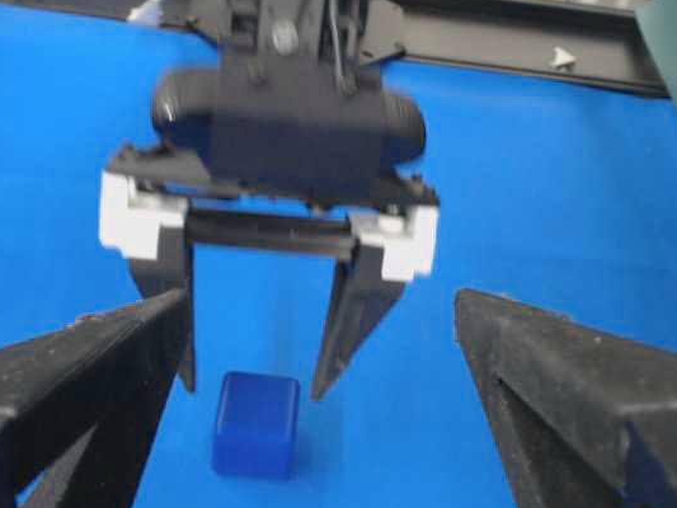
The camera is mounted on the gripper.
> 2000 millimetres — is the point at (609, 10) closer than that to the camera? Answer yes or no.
Yes
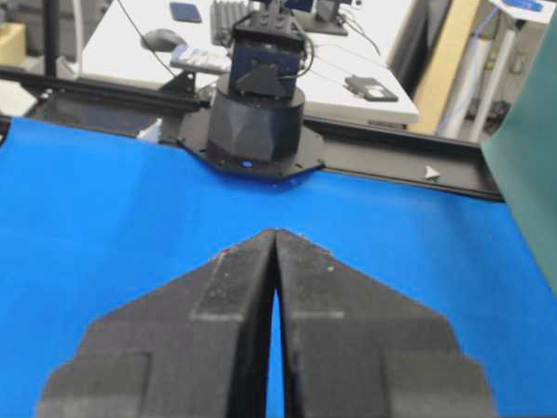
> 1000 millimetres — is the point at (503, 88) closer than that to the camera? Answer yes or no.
No
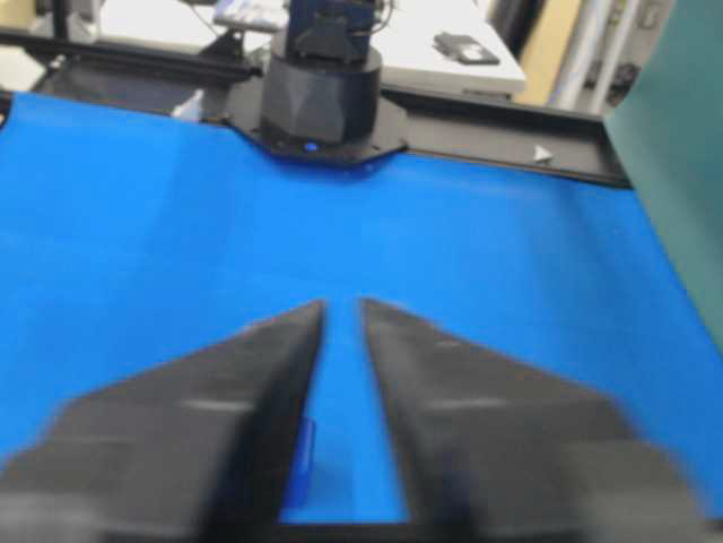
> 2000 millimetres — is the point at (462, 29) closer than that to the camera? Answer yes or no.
Yes
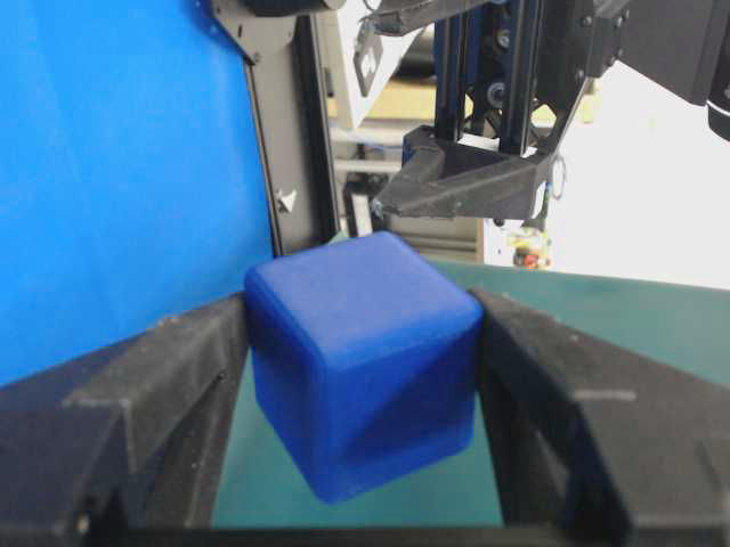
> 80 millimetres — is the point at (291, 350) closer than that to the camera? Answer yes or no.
No
